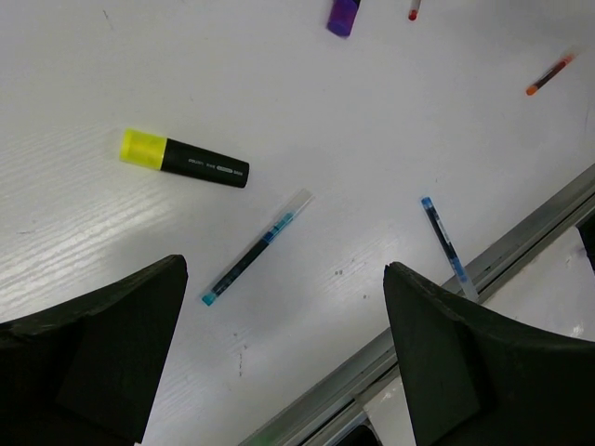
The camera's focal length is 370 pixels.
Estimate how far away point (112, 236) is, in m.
0.29
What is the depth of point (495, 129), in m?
0.46
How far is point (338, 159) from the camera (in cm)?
37.4
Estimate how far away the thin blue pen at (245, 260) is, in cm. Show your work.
True size ≈ 14.2 cm
Edge pixels: (205, 303), (309, 192)
Size in pixels = sqrt((309 - 205)^2 + (303 - 192)^2) = 152 px
Depth = focal length * true size / size in pixels = 370 * 14.2 / 152 = 34.6 cm
